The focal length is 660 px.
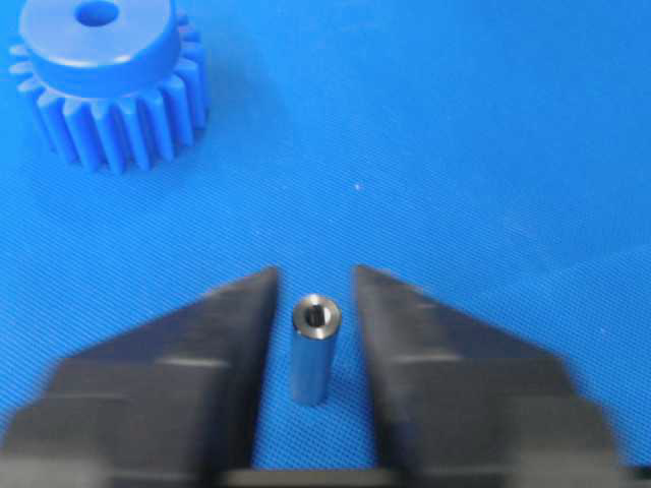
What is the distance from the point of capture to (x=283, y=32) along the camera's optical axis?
0.916ft

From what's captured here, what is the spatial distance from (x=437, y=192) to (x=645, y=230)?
0.238ft

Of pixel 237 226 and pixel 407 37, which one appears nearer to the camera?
pixel 237 226

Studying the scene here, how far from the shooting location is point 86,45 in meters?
0.21

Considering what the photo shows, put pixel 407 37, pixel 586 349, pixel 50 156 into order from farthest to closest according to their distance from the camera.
pixel 407 37, pixel 50 156, pixel 586 349

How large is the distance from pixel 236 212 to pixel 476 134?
97 millimetres

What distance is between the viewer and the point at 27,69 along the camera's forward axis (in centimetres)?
21.8

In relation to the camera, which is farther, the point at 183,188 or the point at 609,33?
the point at 609,33

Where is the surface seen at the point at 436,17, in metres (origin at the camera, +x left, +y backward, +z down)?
(-0.051, -0.289, -0.103)

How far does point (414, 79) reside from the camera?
266mm

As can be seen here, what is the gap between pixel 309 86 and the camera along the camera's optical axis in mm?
261

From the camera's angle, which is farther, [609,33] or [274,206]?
[609,33]

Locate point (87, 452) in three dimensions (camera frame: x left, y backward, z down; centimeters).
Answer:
(2.5, -7.0, 2.1)

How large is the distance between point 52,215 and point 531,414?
18.8cm

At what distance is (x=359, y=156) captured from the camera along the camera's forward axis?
0.24 m

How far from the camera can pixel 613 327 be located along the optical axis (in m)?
0.21

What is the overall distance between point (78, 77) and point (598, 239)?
179 millimetres

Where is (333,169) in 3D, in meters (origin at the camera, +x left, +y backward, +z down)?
(-0.004, -0.238, -0.030)

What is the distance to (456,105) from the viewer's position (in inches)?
10.22

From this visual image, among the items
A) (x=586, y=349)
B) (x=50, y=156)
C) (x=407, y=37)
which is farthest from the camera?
(x=407, y=37)

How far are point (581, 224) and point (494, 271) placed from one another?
3.9 centimetres

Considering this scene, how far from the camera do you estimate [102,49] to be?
0.21 m

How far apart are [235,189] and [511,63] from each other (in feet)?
0.43
